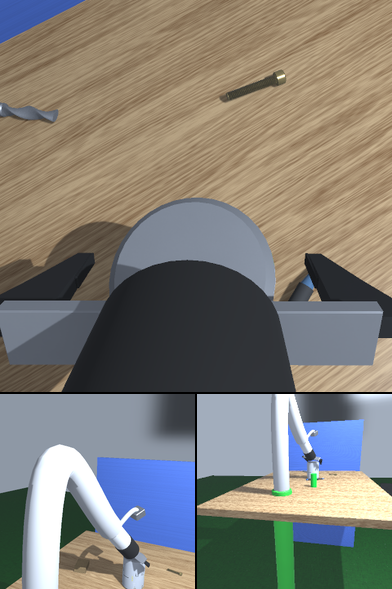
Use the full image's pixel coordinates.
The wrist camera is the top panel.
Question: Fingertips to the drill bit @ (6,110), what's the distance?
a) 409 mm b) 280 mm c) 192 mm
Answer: b

